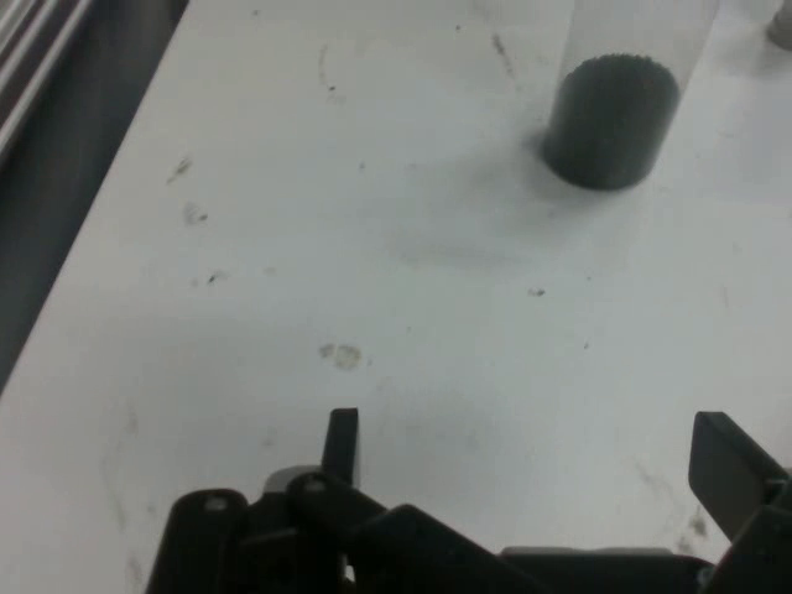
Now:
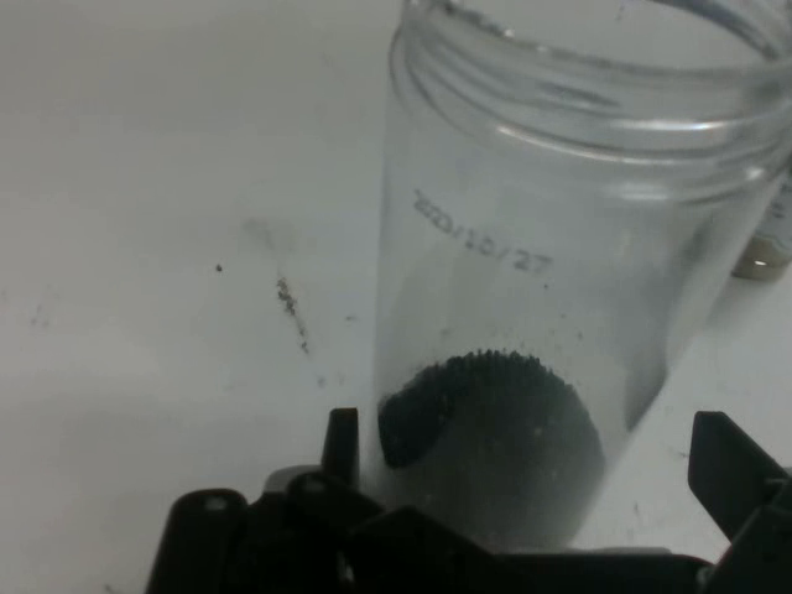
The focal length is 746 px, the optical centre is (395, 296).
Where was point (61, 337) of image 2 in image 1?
[373, 58]
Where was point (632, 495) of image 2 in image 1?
[700, 151]
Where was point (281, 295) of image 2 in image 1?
[495, 44]
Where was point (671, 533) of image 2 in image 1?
[719, 168]
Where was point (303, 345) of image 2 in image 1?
[509, 71]
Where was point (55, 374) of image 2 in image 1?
[373, 75]
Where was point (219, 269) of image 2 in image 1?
[458, 28]
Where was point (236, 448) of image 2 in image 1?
[475, 115]
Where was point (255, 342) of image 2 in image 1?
[481, 67]
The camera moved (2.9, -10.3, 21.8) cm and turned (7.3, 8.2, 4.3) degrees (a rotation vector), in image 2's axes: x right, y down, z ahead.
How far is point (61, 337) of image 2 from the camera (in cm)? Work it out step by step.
Match in image 1: (373, 58)
Lens distortion: small
With the camera's turn undone = (373, 58) rotated by (-7.3, -8.2, -4.3) degrees = (253, 163)
Parallax in x = 253 - 61 = 192 px
Pixels from centre = 253 - 395 = -142 px
Depth = (focal length * move right - pixels from centre * move ahead) / parallax = (746 * 2.9 - (-142) * 21.8) / 192 = (2163.4 - (-3095.6)) / 192 = 5259 / 192 = 27.4 cm
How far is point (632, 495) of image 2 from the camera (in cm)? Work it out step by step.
Match in image 1: (700, 151)
Lens distortion: small
With the camera's turn undone = (700, 151) rotated by (-7.3, -8.2, -4.3) degrees = (570, 235)
Parallax in y = 235 - 495 = -260 px
Pixels from centre = 235 - 296 = -61 px
Depth = (focal length * move down - pixels from centre * move ahead) / parallax = (746 * (-10.3) - (-61) * 21.8) / (-260) = (-7683.8 - (-1329.8)) / (-260) = -6354 / (-260) = 24.4 cm
